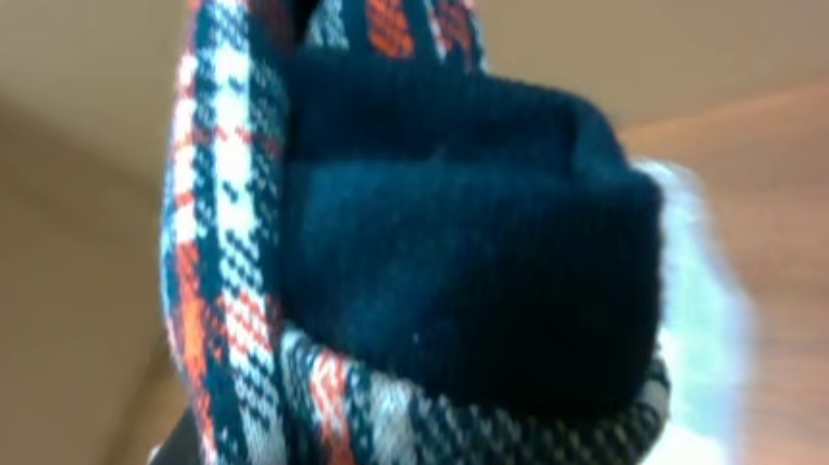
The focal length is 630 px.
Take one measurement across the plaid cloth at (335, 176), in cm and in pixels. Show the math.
Physical size ~ 4.8 cm
Opposite edges: (166, 176), (641, 176)
Apparent size = 641 - 166 = 475 px
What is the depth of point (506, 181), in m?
0.06
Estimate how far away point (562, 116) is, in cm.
6.5
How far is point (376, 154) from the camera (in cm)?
6.6
